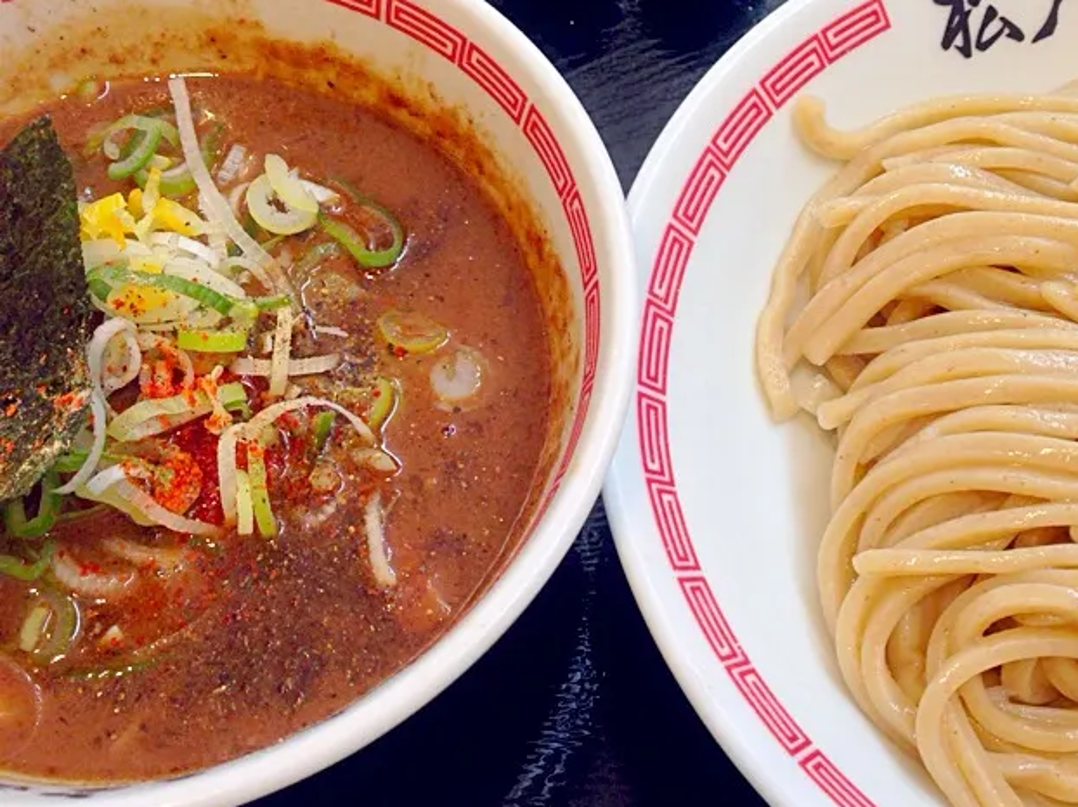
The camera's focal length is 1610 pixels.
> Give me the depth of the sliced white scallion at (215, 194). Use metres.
0.313 metres
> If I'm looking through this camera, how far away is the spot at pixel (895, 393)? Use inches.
12.4 inches
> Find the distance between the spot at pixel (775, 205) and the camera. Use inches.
13.4 inches
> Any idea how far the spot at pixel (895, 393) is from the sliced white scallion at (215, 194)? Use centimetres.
13.8 centimetres
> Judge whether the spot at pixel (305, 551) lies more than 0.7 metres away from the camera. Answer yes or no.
No
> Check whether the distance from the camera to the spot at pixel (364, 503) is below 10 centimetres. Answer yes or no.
No
